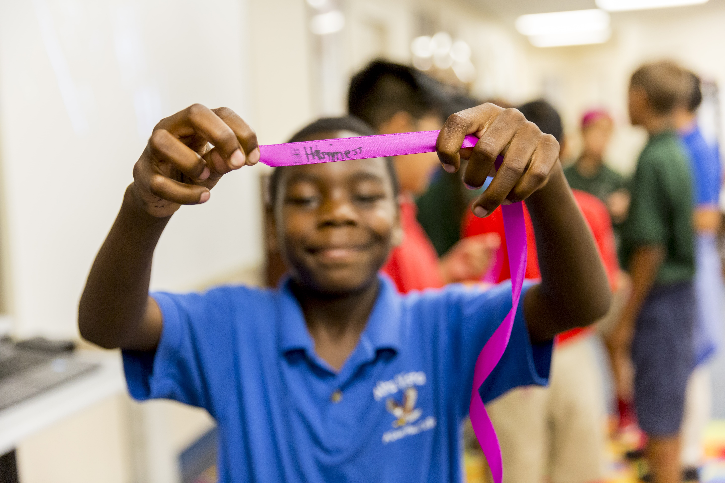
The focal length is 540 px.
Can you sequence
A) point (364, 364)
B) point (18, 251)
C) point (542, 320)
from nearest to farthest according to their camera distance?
point (542, 320) → point (364, 364) → point (18, 251)

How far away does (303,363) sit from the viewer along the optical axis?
0.77 m

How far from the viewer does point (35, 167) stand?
52.2 inches

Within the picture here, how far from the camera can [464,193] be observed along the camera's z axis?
2035 mm

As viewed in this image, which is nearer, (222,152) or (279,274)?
(222,152)

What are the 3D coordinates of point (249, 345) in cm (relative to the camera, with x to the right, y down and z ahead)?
(-16, 15, 77)

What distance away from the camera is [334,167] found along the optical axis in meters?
0.75

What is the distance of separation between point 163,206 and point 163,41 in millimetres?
1450

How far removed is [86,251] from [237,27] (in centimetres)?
124

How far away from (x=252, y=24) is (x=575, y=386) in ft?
6.86

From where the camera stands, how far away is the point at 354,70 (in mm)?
3334

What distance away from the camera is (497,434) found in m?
1.56

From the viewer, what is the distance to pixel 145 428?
152cm

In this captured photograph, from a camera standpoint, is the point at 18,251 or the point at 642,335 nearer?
the point at 18,251

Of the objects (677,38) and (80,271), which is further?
(677,38)

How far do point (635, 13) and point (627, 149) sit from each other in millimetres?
1881

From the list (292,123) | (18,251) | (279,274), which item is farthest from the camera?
(292,123)

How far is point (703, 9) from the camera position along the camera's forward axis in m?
7.16

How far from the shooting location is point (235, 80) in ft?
7.22

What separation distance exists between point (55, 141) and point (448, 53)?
5.05 metres

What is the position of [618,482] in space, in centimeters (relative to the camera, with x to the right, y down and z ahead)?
(98, 92, 208)

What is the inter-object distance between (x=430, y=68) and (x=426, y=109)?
326 cm

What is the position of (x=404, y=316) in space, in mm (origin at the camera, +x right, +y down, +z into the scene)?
(64, 114, 826)
